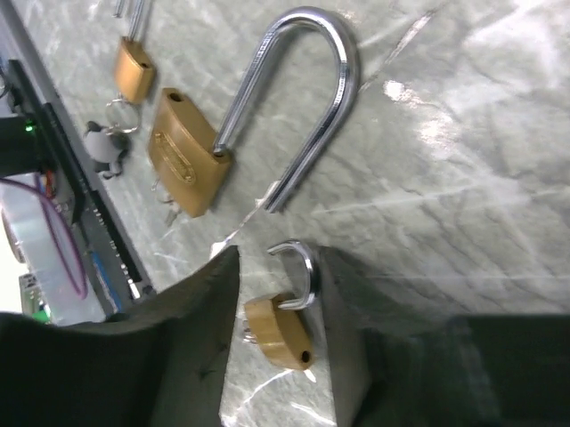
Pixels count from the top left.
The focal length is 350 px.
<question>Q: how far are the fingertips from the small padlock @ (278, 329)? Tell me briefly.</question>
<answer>Around 3.8 cm, I'd say.</answer>
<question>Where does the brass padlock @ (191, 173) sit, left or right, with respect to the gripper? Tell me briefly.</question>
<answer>Left, judging by the image.</answer>
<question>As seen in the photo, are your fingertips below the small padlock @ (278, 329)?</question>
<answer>No.</answer>
